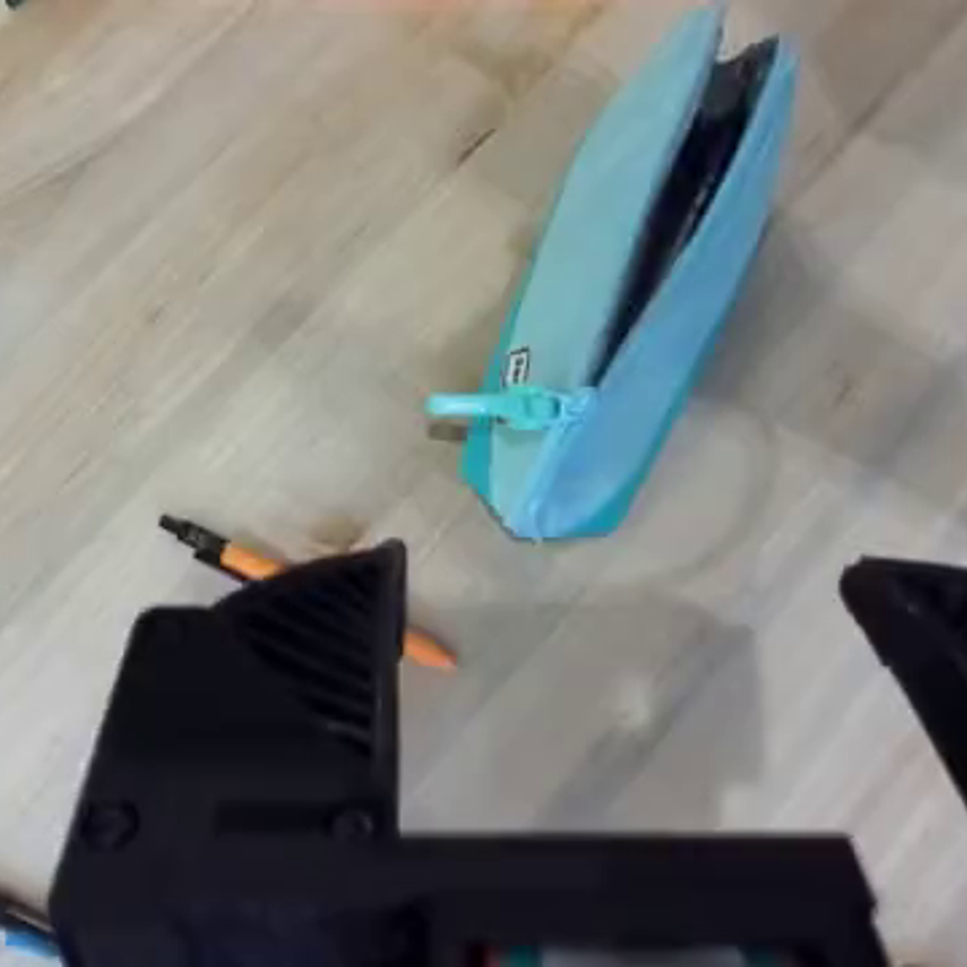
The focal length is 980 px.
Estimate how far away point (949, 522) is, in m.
0.441
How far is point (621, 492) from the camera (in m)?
0.416
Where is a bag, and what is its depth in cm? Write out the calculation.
Position in the image: (662, 210)
Edge pixels: (546, 228), (719, 331)
Size in pixels = √((719 - 546)² + (331 - 228)²) = 201 px
Actual size ≈ 8.4 cm
Distance from the camera = focal length × actual size / size in pixels = 980 × 8.4 / 201 = 41.0 cm
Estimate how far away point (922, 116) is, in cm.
48.0
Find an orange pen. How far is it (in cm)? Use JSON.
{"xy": [218, 551], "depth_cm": 43.3}
